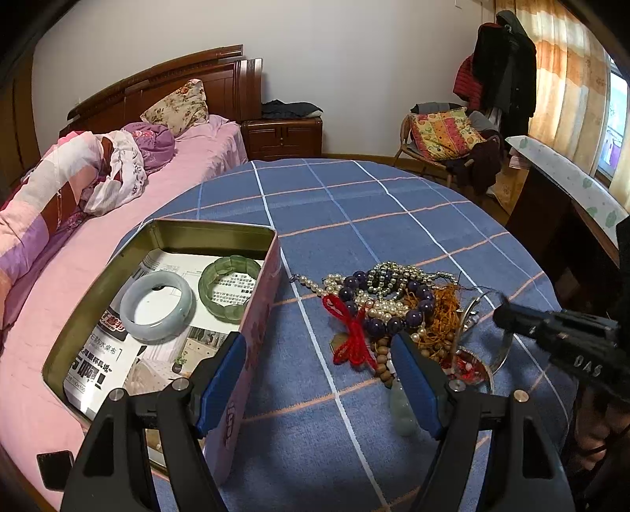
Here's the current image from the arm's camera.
Compute the depth of the spot at <396, 102> in camera coordinates. In mm, please.
=> 1612 mm
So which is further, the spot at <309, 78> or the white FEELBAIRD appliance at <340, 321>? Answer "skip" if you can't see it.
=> skip
Locate a pink tin box and estimate the distance from the camera (mm). Answer "skip" if you can't see it.
=> <258, 327>, 161 mm
depth from camera for the spot at <375, 78>
In mm, please.
=> 1457 mm
Locate a bed and estimate the distance from the camera (mm). Answer "skip" if you can't see it.
=> <157, 198>, 631 mm
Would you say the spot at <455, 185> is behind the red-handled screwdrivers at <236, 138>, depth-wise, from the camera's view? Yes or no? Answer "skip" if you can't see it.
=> skip
